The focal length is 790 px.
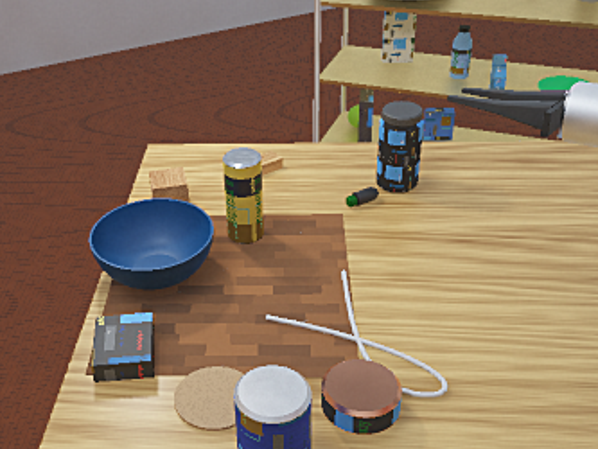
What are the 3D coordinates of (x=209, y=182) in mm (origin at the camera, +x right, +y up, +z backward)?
(-147, 68, -1274)

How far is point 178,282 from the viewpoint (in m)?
1.024

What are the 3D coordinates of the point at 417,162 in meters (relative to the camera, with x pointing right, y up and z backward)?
(0.175, 0.093, -1.219)

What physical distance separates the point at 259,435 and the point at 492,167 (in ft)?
2.361

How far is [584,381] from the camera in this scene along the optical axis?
920 millimetres

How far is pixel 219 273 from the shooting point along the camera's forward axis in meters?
1.075

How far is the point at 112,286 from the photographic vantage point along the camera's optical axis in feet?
3.449

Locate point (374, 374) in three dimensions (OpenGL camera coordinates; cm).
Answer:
(8.0, -16.4, -87.5)

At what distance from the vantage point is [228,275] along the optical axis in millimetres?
1072

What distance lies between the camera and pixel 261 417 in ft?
2.379

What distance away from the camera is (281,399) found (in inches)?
29.21

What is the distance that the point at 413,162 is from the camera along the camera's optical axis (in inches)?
47.71

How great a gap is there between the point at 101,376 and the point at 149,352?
63mm

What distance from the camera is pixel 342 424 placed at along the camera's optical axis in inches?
33.28
